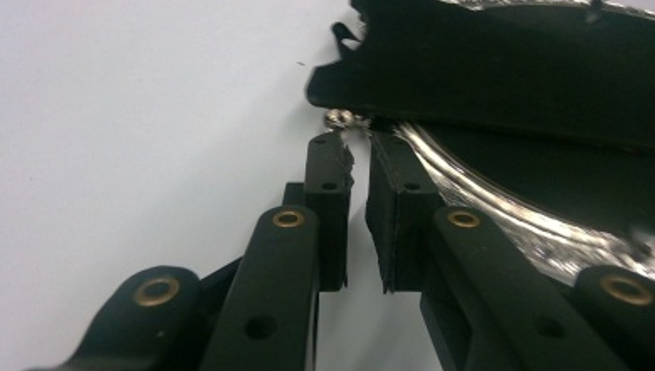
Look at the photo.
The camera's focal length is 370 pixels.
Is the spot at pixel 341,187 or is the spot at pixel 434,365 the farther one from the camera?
the spot at pixel 434,365
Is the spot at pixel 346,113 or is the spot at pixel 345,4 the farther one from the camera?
the spot at pixel 345,4
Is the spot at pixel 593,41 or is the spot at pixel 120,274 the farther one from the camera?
the spot at pixel 593,41
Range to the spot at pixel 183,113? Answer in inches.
5.7 in
